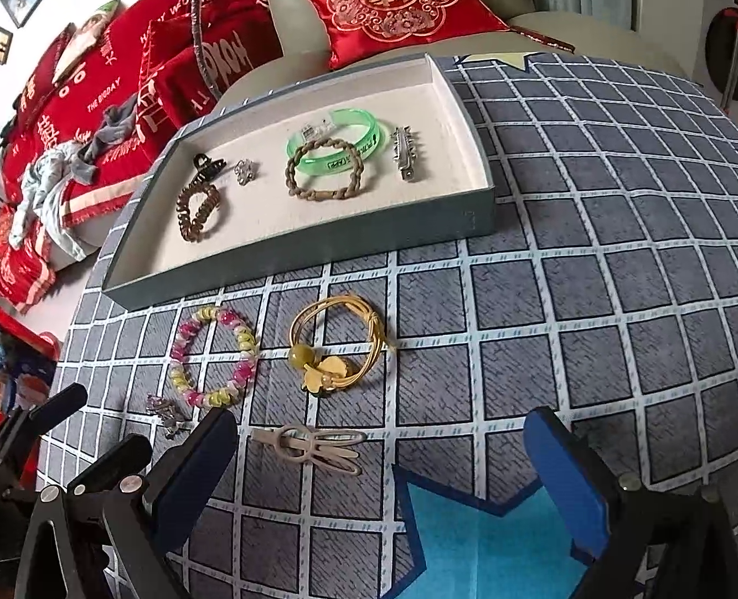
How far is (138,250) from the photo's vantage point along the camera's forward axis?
10.13 inches

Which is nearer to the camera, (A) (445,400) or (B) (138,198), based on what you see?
(A) (445,400)

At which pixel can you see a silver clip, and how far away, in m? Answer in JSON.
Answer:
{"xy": [167, 412], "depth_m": 0.178}

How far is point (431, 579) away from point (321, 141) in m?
0.266

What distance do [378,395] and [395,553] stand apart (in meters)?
0.075

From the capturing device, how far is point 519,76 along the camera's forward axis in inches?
10.40

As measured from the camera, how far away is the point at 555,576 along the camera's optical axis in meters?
0.090

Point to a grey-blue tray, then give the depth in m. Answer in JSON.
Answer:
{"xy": [300, 263], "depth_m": 0.199}

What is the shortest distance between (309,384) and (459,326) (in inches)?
3.06

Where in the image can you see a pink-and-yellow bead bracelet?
(214, 357)

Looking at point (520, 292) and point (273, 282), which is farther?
point (273, 282)

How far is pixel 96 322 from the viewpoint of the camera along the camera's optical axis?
0.260 m

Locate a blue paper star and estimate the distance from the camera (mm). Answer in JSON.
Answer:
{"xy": [477, 562], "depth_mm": 105}

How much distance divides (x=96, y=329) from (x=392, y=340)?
0.295 metres

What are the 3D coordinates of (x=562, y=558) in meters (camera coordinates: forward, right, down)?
(0.094, 0.080, 0.108)

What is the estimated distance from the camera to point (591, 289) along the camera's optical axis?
0.148 m

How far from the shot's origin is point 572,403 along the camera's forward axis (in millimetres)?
126

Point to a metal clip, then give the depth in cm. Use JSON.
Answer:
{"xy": [406, 154], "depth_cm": 21.7}

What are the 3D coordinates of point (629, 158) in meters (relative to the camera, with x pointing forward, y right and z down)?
(0.181, 0.192, -0.108)

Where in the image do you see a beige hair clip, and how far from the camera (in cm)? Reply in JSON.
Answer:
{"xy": [311, 446], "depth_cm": 14.7}

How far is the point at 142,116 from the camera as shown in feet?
2.151

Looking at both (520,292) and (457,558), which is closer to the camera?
(457,558)

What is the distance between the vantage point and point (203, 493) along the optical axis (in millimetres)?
79
